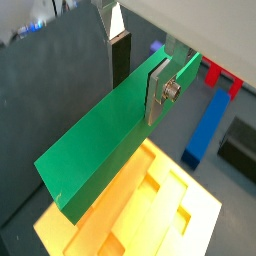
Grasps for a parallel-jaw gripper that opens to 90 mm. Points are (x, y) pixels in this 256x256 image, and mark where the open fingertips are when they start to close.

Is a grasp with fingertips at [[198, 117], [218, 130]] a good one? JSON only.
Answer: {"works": true}

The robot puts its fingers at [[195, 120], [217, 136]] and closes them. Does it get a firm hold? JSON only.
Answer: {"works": true}

